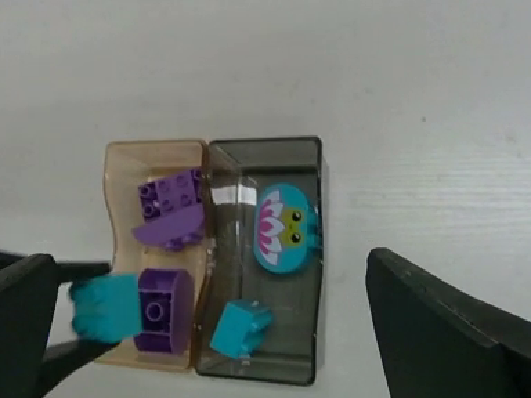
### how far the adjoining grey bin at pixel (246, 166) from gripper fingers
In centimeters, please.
approx. 29.2 cm

